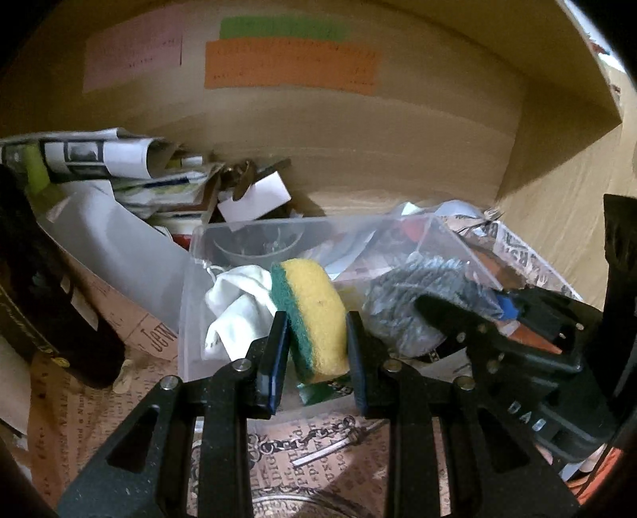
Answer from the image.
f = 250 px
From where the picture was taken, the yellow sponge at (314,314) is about 10.9 cm away.
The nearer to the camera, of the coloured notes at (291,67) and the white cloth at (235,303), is the white cloth.
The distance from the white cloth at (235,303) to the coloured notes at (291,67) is 25.3 cm.
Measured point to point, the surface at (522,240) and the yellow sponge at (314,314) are 46.1 cm apart.
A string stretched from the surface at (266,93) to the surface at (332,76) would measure 7.9 cm.
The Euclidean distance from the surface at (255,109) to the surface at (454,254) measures 27.3 cm.
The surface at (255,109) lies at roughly 23.9 cm from the camera.
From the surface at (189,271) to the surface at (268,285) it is 5.9 cm.
